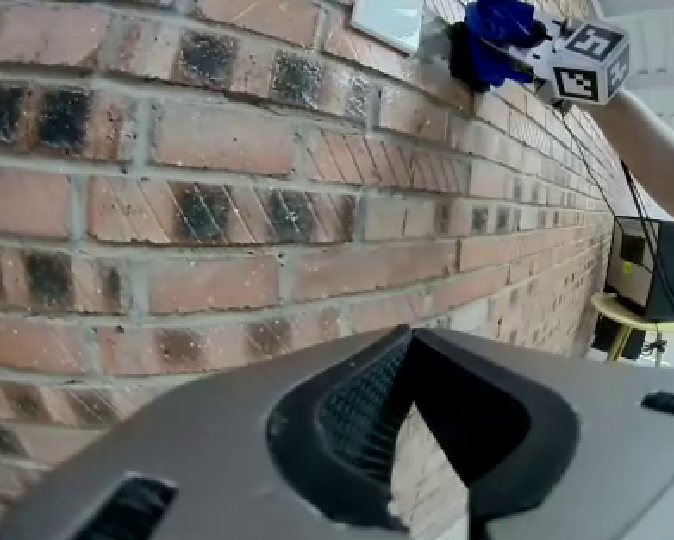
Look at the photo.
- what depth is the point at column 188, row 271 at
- Estimated at 21.6 centimeters.
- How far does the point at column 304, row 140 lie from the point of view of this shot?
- Roughly 21.9 centimeters.
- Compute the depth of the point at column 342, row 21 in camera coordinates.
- Looks like 18.6 centimeters.
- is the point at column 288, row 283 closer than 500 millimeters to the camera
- yes
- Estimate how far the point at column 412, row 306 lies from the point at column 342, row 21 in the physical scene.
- Roughly 35.2 centimeters in a straight line.
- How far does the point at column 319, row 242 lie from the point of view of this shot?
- The point at column 319, row 242 sits about 26.0 centimeters away.
